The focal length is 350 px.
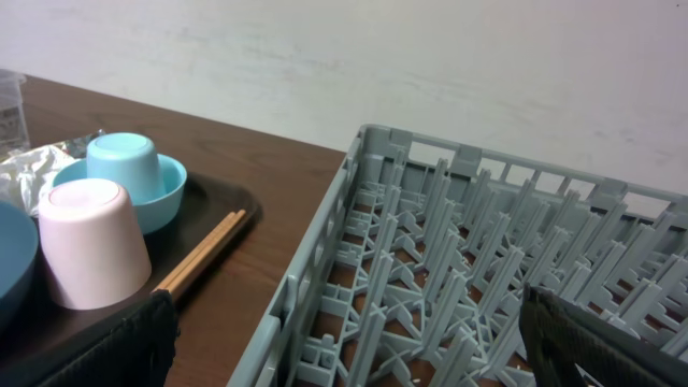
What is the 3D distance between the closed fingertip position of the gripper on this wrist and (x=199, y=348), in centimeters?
21.3

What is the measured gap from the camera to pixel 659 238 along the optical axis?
42.7cm

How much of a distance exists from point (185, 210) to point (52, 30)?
0.56 m

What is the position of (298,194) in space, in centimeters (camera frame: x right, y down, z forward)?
(-5.8, 0.3, 47.9)

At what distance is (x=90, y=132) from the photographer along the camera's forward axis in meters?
0.54

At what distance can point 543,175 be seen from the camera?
1.672 feet

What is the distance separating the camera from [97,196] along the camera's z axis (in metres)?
0.26

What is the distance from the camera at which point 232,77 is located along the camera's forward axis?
2.022ft

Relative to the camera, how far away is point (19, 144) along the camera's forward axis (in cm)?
43.8

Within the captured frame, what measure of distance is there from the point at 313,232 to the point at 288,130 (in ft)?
1.39

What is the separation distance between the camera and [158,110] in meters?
0.66

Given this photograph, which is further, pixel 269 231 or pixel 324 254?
pixel 269 231

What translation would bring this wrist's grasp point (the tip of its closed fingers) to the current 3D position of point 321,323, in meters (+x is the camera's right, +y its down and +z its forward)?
(-0.016, 0.075, 0.197)

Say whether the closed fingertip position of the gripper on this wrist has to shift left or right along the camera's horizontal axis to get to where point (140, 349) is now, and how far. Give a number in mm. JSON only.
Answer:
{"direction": "left", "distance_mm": 47}

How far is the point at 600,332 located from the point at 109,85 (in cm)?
83.2

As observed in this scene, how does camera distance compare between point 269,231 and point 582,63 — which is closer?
point 269,231

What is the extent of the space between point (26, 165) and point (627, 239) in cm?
70.3

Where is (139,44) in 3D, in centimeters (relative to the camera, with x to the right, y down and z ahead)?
(-36.7, -26.8, 62.9)

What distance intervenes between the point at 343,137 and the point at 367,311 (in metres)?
0.41

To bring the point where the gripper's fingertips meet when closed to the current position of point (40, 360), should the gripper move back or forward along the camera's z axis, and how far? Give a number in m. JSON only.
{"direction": "back", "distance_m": 0.034}

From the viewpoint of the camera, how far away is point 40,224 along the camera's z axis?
0.798 feet

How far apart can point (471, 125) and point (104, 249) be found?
1.674ft

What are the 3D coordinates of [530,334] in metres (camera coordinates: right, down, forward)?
(0.046, 0.035, 0.085)

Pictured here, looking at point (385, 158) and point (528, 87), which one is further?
point (528, 87)

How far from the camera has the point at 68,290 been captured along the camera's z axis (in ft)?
0.85

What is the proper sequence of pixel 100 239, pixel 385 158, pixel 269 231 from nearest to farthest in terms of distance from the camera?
pixel 100 239
pixel 269 231
pixel 385 158

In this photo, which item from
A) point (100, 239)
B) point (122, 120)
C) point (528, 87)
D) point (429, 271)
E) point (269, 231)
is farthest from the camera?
point (122, 120)
